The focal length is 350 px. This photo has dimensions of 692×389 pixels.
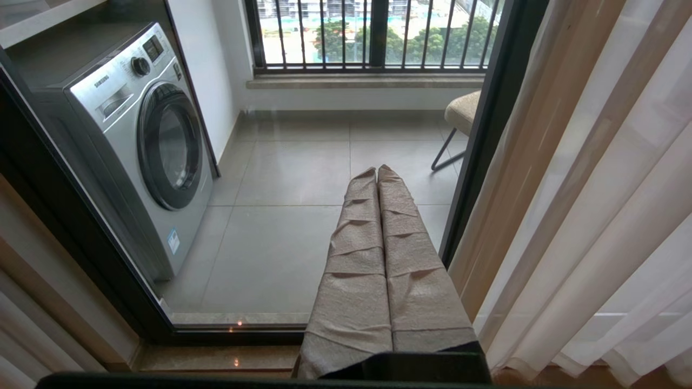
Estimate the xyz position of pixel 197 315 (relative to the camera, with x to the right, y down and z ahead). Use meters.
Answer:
(-0.471, 0.378, 1.108)

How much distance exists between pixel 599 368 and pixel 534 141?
0.945 metres

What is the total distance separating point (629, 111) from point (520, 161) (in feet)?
0.450

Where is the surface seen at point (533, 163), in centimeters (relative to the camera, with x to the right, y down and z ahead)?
(20.9, -3.7, 38.3)

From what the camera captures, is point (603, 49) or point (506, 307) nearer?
point (603, 49)

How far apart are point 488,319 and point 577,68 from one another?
0.458 m

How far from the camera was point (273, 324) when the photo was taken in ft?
3.517

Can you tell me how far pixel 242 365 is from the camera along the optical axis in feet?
3.482

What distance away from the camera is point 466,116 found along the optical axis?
136.2 centimetres

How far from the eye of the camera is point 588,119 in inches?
14.67

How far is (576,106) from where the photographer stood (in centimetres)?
35.7

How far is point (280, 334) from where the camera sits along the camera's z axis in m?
1.070

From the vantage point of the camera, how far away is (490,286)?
55.9cm

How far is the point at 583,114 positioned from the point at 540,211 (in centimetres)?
13.4

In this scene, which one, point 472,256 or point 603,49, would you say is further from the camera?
point 472,256

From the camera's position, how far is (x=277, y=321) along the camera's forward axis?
1087 mm
